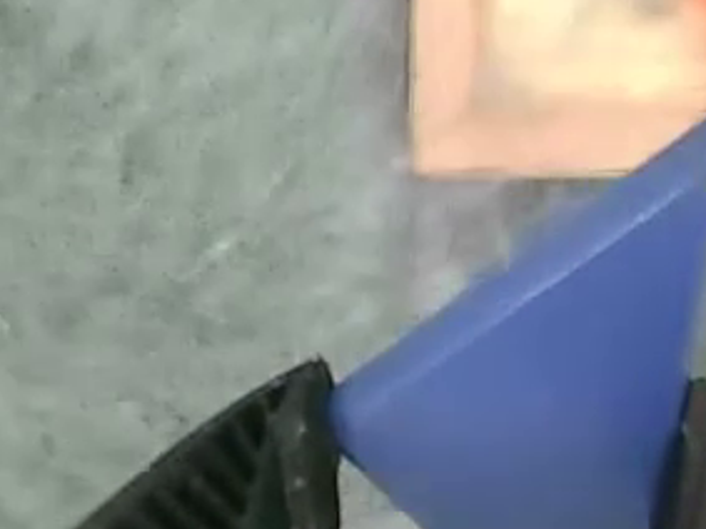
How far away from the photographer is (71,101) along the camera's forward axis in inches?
7.02

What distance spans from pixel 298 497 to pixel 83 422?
97 mm

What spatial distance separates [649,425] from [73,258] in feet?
0.346

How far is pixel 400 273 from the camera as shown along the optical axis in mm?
194

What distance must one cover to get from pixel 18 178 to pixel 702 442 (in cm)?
11.6

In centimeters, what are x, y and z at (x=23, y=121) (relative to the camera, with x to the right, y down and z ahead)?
(-5.1, -2.2, 17.9)

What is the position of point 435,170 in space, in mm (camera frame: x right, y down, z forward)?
(13, -15, 178)

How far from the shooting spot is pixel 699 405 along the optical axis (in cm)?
11.9

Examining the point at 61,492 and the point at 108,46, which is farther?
the point at 61,492

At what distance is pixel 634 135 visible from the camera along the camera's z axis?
0.178 meters

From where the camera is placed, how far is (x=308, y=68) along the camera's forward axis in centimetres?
17.9

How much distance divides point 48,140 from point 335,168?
4.5cm

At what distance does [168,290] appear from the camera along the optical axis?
0.192 metres

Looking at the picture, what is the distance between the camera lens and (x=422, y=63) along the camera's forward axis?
17.2 centimetres

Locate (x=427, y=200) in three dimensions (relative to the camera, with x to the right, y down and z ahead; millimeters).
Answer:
(13, -11, 189)

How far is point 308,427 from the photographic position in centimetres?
11.4

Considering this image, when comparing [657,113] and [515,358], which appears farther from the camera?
[657,113]

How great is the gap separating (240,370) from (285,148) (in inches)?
1.61

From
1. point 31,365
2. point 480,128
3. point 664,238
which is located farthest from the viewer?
point 31,365

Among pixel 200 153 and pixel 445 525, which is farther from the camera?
pixel 200 153

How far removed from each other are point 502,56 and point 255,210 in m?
0.048

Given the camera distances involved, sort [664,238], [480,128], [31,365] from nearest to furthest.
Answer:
[664,238]
[480,128]
[31,365]

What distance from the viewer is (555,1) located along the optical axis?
17.5 centimetres
